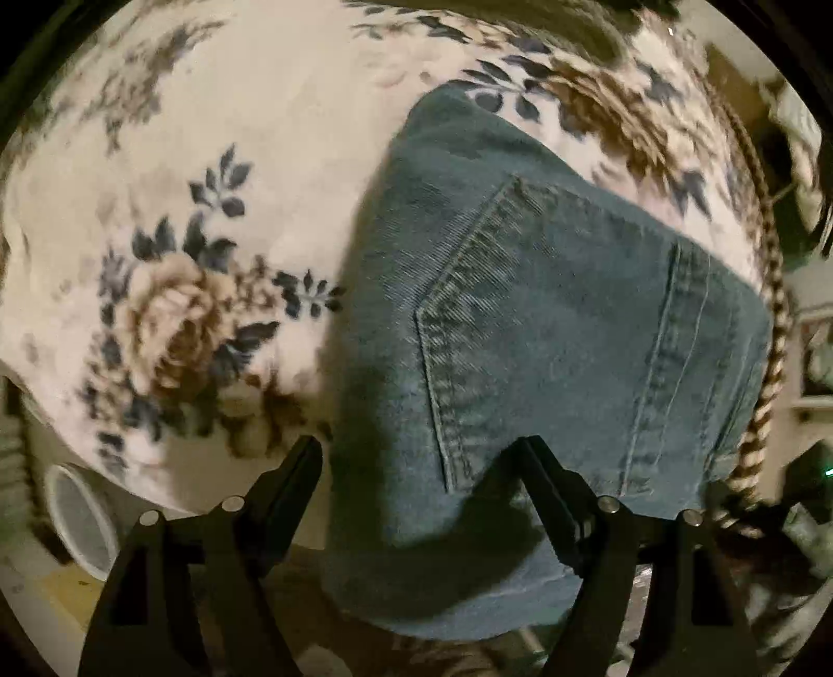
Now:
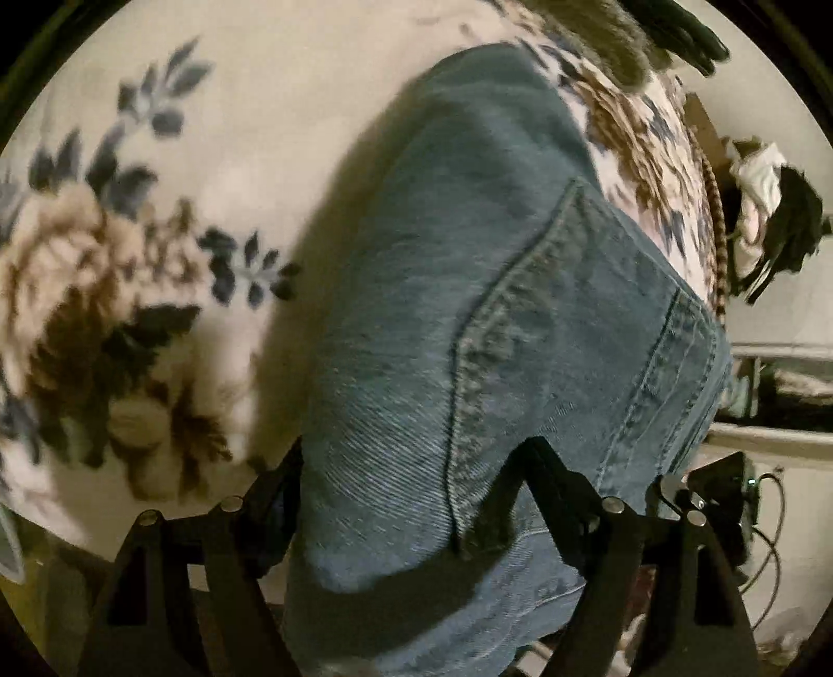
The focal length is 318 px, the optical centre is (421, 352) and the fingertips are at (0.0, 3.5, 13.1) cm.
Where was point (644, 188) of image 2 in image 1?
[638, 157]
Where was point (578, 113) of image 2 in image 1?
[547, 110]
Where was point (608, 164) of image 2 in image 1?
[587, 146]
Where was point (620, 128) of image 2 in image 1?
[603, 108]
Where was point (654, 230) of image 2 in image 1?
[659, 196]
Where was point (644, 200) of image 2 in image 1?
[641, 169]
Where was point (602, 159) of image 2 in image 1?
[579, 144]
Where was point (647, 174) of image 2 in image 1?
[645, 142]
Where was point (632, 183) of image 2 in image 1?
[622, 156]
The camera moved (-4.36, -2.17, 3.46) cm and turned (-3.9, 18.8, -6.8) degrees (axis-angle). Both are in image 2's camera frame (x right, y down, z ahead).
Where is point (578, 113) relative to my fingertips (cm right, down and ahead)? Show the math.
In image 1: (547, 110)
Lens distortion: large, but it mostly cancels out here
Without the rotation = (547, 110) rotated by (3.9, -18.8, 6.8) degrees = (468, 107)
Disparity in x = 468 - 578 = -110 px
Pixels from centre = 468 - 421 = 47 px
Depth = (focal length × move right - pixels from centre × move ahead) / disparity = (318 × (-4.36) - 47 × 3.46) / (-110) = (-1386.48 - 162.62) / (-110) = -1549.1 / (-110) = 14.1 cm
Right of the camera ≈ 10.1 cm
Down from the camera ≈ -15.3 cm
Offset = (right, down, depth) - fingertips = (10.1, -15.3, 14.1) - (0.0, 3.5, 13.1) = (10.1, -18.8, 1.0) cm
Between the fingers? no
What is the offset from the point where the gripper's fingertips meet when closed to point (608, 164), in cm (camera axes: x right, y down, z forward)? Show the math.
In image 1: (587, 146)
Lens distortion: large, but it mostly cancels out here
Without the rotation = (587, 146) rotated by (3.9, -18.8, 6.8) degrees = (496, 155)
Disparity in x = 496 - 608 = -112 px
Pixels from centre = 496 - 421 = 75 px
Depth = (focal length × move right - pixels from centre × move ahead) / disparity = (318 × (-4.36) - 75 × 3.46) / (-112) = (-1386.48 - 259.5) / (-112) = -1645.98 / (-112) = 14.7 cm
Right of the camera ≈ 11.7 cm
Down from the camera ≈ -11.8 cm
Offset = (right, down, depth) - fingertips = (11.7, -11.8, 14.7) - (0.0, 3.5, 13.1) = (11.7, -15.3, 1.6) cm
Between the fingers? no
